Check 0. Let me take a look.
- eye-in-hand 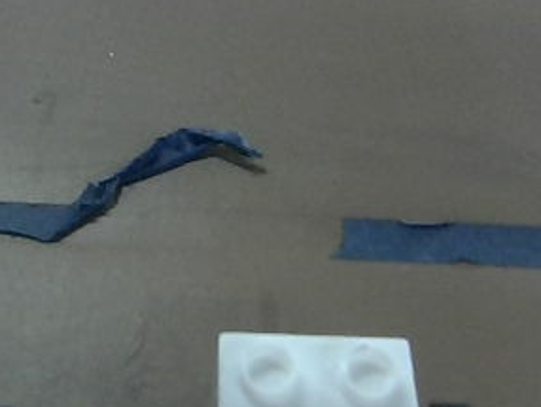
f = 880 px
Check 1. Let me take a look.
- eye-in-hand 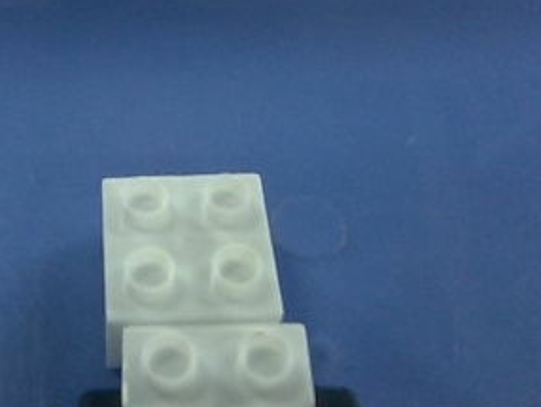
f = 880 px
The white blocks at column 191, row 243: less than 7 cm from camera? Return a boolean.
False
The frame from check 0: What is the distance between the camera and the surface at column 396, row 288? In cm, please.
From the look of it, the surface at column 396, row 288 is 18.3 cm from the camera.
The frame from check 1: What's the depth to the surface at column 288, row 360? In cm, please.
The estimated depth of the surface at column 288, row 360 from the camera is 14.9 cm.
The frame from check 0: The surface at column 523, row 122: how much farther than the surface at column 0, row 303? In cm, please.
The surface at column 523, row 122 is more remote from the camera than the surface at column 0, row 303 by 3.8 cm.
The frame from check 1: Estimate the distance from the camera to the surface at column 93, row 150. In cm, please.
The photo places the surface at column 93, row 150 at a depth of 20.0 cm.
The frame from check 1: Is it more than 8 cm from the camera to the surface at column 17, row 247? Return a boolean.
True
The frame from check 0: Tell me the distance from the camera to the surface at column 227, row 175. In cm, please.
The surface at column 227, row 175 appears at a camera distance of 19.5 cm.
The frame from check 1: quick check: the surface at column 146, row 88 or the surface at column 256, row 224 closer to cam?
In the comparison between the surface at column 146, row 88 and the surface at column 256, row 224, the closer to the camera is the surface at column 256, row 224.
